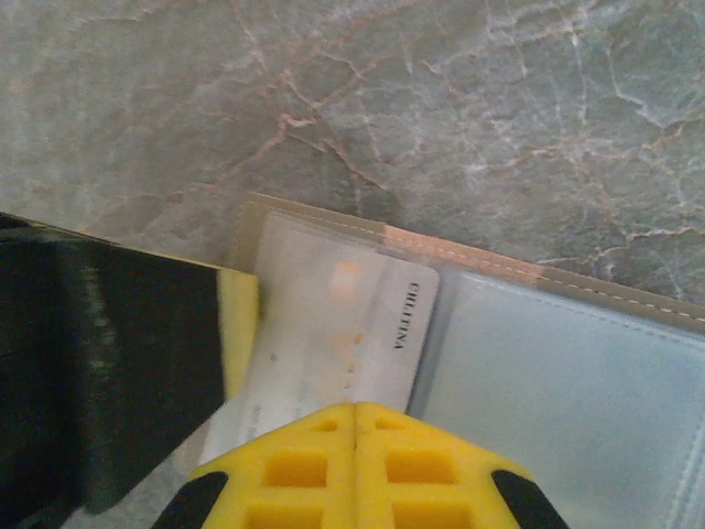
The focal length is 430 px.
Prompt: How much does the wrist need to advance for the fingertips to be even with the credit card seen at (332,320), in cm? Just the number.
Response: 4.5

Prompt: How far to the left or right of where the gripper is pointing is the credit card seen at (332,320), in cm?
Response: 0.8 left

